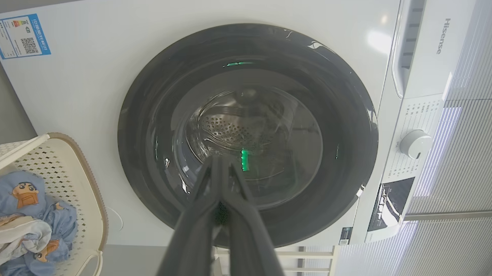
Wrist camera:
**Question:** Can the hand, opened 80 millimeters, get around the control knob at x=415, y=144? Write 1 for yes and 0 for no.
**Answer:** 1

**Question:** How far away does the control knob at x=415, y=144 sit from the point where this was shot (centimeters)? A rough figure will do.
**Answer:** 47

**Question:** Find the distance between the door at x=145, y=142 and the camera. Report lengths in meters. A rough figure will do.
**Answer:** 0.48

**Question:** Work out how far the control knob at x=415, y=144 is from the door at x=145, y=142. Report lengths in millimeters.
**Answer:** 510

